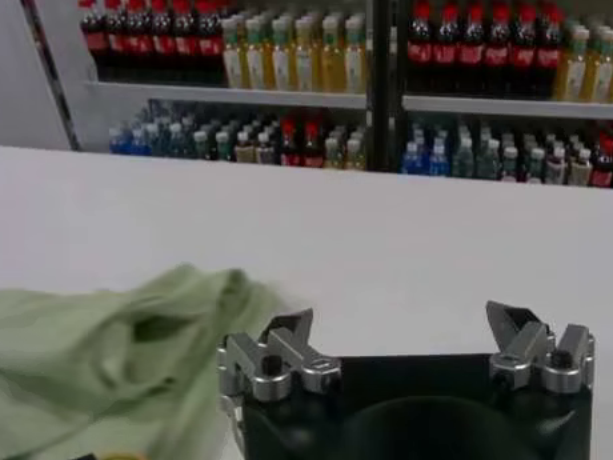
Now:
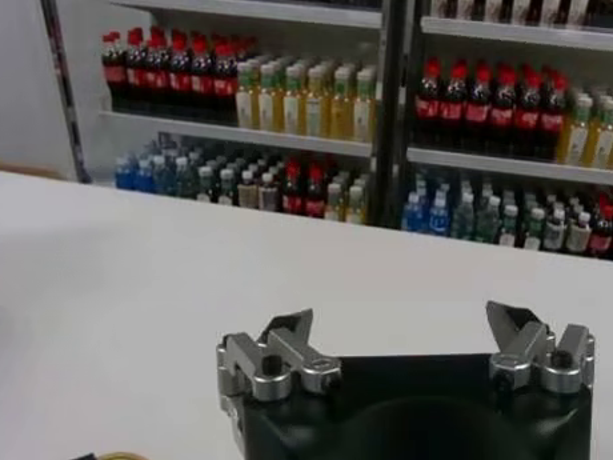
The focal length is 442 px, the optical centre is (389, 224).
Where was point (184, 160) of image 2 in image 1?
[178, 126]
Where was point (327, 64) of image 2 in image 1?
[313, 14]
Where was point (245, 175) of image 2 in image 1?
[241, 136]
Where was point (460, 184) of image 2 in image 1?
[458, 130]
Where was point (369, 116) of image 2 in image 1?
[361, 66]
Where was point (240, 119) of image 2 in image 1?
[230, 79]
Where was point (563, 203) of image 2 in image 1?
[562, 141]
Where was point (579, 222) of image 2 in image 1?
[579, 159]
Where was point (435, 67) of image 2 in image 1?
[425, 8]
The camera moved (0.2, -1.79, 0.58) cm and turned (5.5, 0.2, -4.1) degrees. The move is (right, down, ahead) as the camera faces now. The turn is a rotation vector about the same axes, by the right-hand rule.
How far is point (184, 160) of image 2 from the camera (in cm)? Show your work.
Same point in image 1: (178, 126)
Lens distortion: small
With the camera's turn undone = (178, 126) rotated by (-5.5, -0.2, 4.1) degrees = (186, 155)
Parallax in y = 155 - 160 = -5 px, too small to triangulate
Estimated depth ≈ 141.5 cm
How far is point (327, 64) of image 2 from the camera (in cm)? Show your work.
Same point in image 1: (313, 14)
Lens distortion: small
With the camera's turn undone = (313, 14) rotated by (-5.5, -0.2, 4.1) degrees = (328, 59)
Parallax in y = 59 - 64 = -5 px, too small to triangulate
Estimated depth ≈ 132.3 cm
